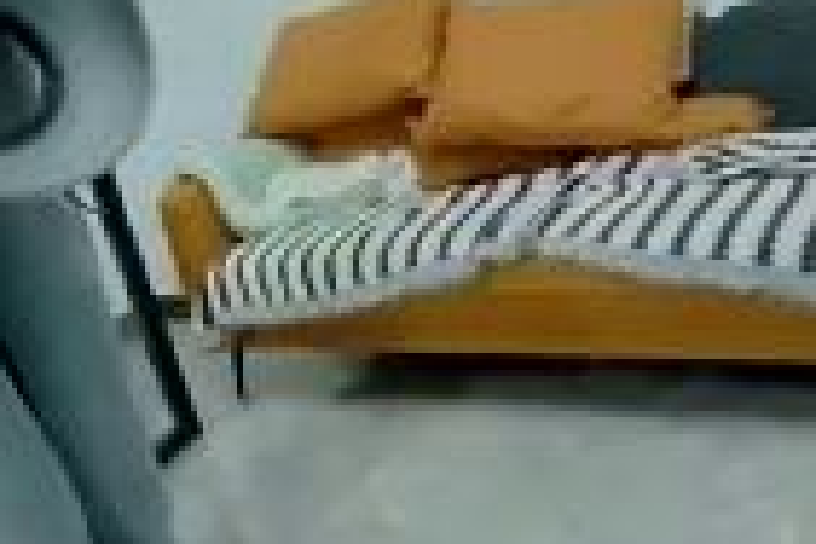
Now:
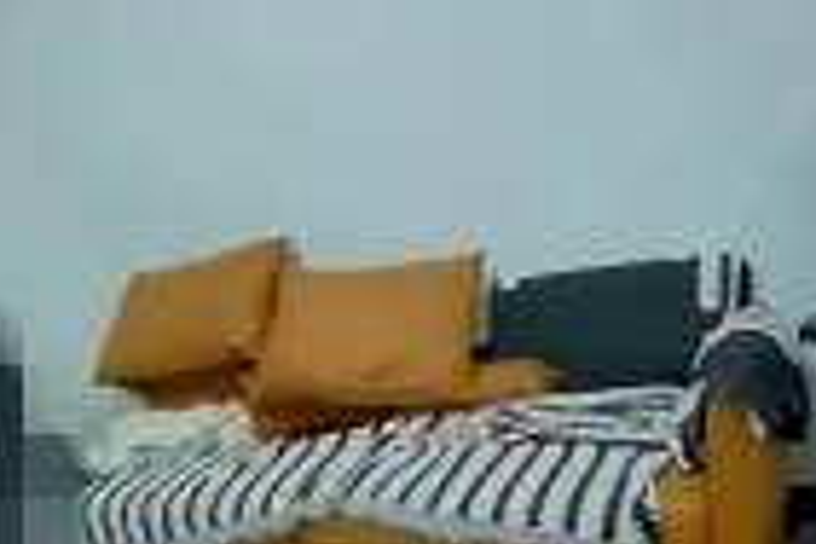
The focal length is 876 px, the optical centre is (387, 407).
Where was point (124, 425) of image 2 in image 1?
[278, 179]
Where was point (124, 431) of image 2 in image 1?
[278, 184]
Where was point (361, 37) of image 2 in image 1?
out of view
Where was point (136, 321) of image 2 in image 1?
[288, 67]
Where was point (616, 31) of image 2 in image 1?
out of view
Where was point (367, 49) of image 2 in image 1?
out of view
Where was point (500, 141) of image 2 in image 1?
out of view
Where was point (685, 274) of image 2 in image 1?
out of view
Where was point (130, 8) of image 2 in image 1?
out of view
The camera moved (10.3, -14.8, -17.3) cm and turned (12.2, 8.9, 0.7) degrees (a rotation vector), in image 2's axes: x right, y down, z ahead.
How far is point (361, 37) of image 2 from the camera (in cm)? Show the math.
In image 1: out of view, so can't triangulate
Depth ≈ 209.0 cm
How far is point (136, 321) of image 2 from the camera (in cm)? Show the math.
In image 1: (288, 67)
Lens distortion: too large to triangulate
Depth ≈ 235.2 cm
